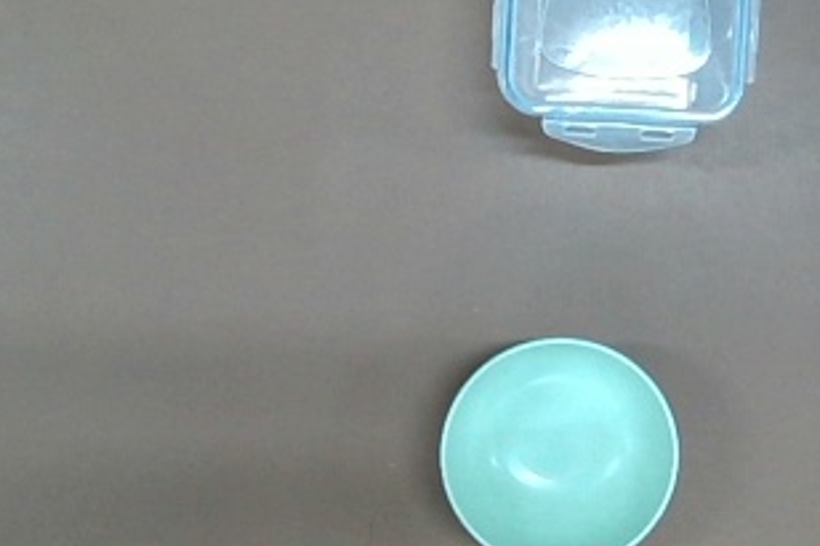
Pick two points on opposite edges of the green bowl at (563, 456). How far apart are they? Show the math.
Real span ~ 14.1 cm
Edges: (440, 455), (680, 455)
Span in the image = 680 - 440 = 240 px
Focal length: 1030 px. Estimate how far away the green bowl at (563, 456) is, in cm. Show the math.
Distance = focal length * real span / span in the image = 1030 * 14.1 / 240 = 60.5 cm
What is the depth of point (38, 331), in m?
0.624
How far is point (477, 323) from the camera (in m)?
0.629
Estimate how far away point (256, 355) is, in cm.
62.8
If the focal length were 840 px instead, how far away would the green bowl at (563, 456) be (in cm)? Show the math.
Distance = focal length * real span / span in the image = 840 * 14.1 / 240 = 49.4 cm
